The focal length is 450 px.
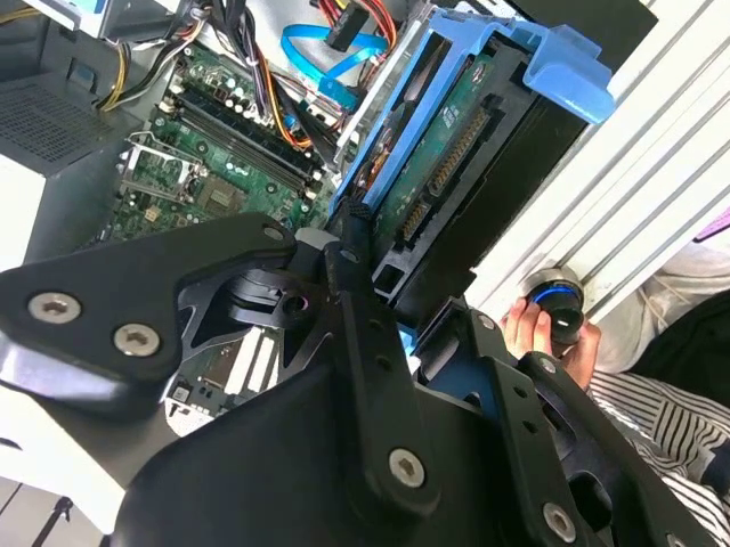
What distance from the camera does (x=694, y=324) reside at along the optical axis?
2.592ft

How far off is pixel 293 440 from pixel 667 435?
885mm

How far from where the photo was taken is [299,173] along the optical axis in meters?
0.428

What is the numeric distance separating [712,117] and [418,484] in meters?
0.511

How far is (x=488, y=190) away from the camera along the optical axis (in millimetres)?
118

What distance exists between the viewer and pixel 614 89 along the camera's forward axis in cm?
41.1

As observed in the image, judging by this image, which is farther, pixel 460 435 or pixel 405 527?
pixel 460 435

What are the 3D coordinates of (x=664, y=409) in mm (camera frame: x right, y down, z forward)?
(510, 234, 757)

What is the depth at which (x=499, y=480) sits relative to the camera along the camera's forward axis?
7.5cm

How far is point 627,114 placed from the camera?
0.422 m

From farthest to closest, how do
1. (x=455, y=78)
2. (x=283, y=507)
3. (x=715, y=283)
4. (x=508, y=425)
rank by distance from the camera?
(x=715, y=283), (x=455, y=78), (x=508, y=425), (x=283, y=507)

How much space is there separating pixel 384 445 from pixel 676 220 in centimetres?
53.2

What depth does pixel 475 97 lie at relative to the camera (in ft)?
0.366

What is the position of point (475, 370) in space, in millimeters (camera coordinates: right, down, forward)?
(26, 23, 104)

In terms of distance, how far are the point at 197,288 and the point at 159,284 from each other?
0.011 meters

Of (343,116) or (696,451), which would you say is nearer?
(343,116)

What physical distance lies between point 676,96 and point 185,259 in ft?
1.595

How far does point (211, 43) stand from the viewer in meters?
0.393

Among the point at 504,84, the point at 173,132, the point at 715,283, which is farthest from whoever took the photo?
the point at 715,283

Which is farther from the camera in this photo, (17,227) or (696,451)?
(696,451)

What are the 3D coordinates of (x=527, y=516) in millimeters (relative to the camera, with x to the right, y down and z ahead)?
(24, 36, 65)

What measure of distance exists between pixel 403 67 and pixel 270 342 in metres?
0.364

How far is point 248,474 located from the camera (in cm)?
5.9
